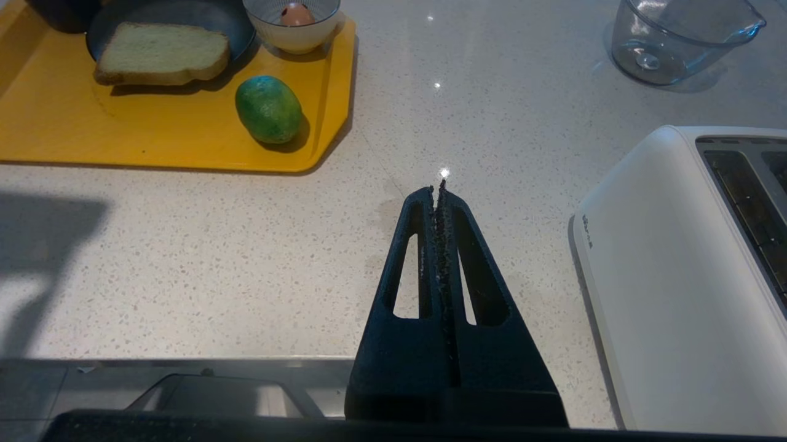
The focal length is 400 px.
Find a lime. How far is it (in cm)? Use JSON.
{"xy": [266, 100], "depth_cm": 38.9}
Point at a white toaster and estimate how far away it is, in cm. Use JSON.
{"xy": [679, 229], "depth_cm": 25.3}
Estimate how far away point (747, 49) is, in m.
0.554
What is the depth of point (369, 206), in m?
0.396
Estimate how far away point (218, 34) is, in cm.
47.2
